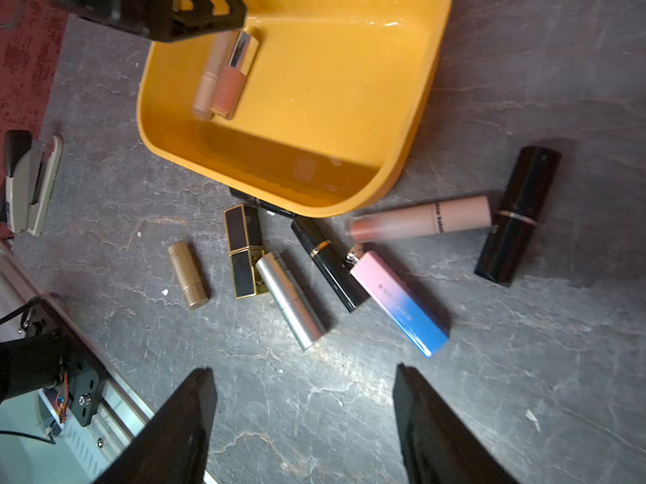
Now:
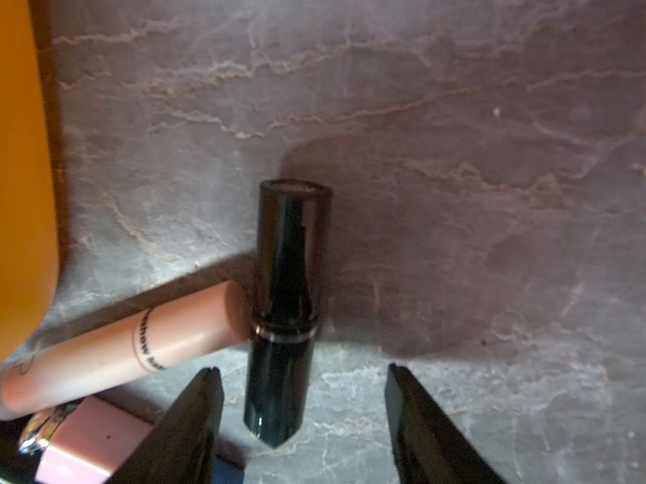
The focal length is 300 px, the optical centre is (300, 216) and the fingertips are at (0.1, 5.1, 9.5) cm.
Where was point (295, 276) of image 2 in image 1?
[536, 185]
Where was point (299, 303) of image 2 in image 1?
[535, 201]
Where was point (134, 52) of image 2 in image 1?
[465, 95]
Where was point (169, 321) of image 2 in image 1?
[453, 204]
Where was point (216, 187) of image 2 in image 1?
[487, 155]
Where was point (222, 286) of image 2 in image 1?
[484, 196]
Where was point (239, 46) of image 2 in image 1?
[519, 95]
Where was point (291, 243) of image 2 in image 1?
[538, 168]
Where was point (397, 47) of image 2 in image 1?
[611, 101]
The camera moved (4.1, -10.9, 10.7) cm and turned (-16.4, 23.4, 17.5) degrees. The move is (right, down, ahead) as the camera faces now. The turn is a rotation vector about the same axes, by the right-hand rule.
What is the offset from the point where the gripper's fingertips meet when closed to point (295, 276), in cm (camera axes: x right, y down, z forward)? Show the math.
Same point in image 1: (536, 185)
Lens distortion: small
Without the rotation = (536, 185) rotated by (16.4, -23.4, -17.5) degrees = (363, 61)
Shift in y = 61 - 276 = -215 px
Pixels from centre = 61 - 216 = -155 px
Depth = (focal length * move down - pixels from centre * move ahead) / shift = (300 * (-10.9) - (-155) * 10.7) / (-215) = (-3270 - (-1658.5)) / (-215) = -1611.5 / (-215) = 7.5 cm
Right of the camera = (x - centre x) * depth / focal length = (295 - 300) * 7.5 / 300 = -0.1 cm
Down from the camera = (y - centre y) * depth / focal length = (276 - 216) * 7.5 / 300 = 1.5 cm
From the fingertips = (right, down, depth) - fingertips = (-0.1, 1.5, 7.5) - (0.1, 5.1, 9.5) = (-0.2, -3.6, -2.0) cm
Between the fingers? no
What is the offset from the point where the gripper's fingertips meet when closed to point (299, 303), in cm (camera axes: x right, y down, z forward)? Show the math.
Same point in image 1: (535, 201)
Lens distortion: small
Without the rotation = (535, 201) rotated by (16.4, -23.4, -17.5) degrees = (365, 77)
Shift in y = 77 - 303 = -226 px
Pixels from centre = 77 - 216 = -139 px
Depth = (focal length * move down - pixels from centre * move ahead) / shift = (300 * (-10.9) - (-139) * 10.7) / (-226) = (-3270 - (-1487.3)) / (-226) = -1782.7 / (-226) = 7.9 cm
Right of the camera ~ 0.0 cm
Down from the camera ~ 2.1 cm
From the fingertips = (right, down, depth) - fingertips = (0.0, 2.1, 7.9) - (0.1, 5.1, 9.5) = (-0.1, -3.0, -1.6) cm
Between the fingers? no
